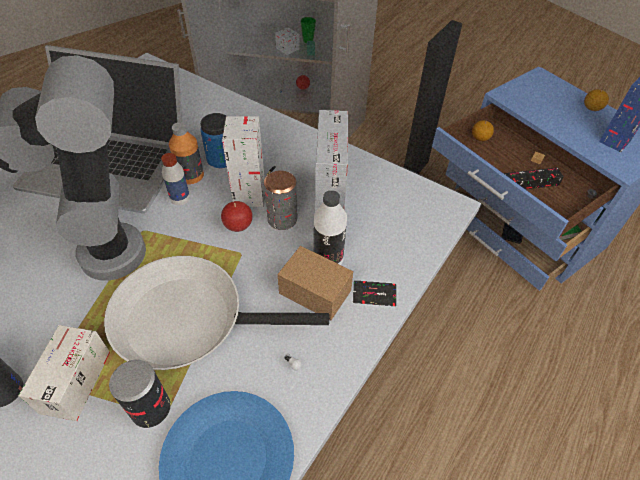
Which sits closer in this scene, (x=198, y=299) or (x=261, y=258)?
(x=198, y=299)

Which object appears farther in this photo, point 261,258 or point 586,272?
point 586,272

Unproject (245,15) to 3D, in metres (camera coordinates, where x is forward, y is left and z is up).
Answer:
(2.372, 0.352, 1.060)

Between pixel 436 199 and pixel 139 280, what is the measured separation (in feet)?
2.20

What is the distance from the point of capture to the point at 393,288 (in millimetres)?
1005

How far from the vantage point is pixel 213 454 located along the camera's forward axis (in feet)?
2.61

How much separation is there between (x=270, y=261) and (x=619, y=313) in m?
1.36

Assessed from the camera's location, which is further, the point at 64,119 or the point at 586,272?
the point at 586,272

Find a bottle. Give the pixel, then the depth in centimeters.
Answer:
[174,180], 107.9 centimeters

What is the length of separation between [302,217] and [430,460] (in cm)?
82.5

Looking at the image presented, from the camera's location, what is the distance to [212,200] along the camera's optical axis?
1150 mm

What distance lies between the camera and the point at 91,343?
83.7cm

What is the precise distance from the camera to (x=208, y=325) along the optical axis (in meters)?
0.94

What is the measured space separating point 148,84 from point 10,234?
450 millimetres

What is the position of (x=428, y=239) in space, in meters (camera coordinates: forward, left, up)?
(1.088, -0.235, 0.001)

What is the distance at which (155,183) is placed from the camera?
1.16 meters

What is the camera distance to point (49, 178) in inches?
46.00

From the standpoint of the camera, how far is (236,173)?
1.06 m
